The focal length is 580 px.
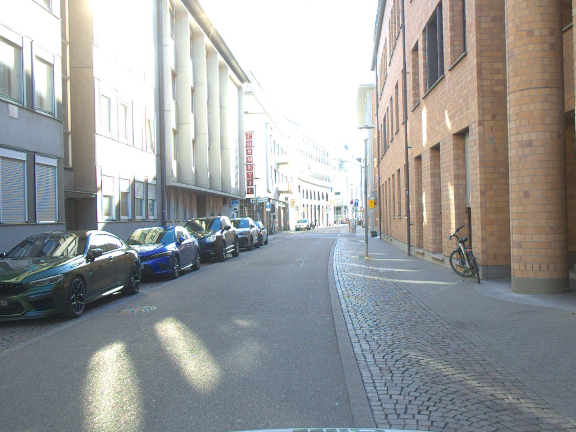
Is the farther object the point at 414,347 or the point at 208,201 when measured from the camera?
the point at 208,201

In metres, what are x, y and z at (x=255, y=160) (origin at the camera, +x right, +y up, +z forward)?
(-3.20, 5.36, 58.34)

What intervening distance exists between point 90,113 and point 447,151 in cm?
1119

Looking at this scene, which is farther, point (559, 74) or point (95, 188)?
point (95, 188)

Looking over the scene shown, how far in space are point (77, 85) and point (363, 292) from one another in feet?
39.9

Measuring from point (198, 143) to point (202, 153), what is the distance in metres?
0.59

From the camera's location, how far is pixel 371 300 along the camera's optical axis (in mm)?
10406

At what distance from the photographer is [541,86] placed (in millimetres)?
10232

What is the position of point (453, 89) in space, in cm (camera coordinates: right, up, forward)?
(438, 319, 1523)

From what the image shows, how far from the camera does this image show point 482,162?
42.7 ft

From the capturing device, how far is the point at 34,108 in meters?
14.8

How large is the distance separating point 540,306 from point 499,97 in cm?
576

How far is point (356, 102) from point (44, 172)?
5243 cm

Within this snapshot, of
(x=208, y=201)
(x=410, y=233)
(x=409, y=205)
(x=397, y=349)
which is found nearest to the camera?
(x=397, y=349)

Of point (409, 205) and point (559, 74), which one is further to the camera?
point (409, 205)

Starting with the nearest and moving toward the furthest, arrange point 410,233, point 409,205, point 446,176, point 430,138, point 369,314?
point 369,314 < point 446,176 < point 430,138 < point 410,233 < point 409,205

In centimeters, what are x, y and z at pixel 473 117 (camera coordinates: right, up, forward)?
(436, 220, 1350)

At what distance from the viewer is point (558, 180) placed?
10.3 metres

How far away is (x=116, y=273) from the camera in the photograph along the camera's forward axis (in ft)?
39.0

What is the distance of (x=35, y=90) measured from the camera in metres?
14.9

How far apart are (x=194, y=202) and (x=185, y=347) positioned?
87.7 ft

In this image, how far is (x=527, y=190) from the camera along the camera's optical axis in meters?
10.2

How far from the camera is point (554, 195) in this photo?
10244 millimetres
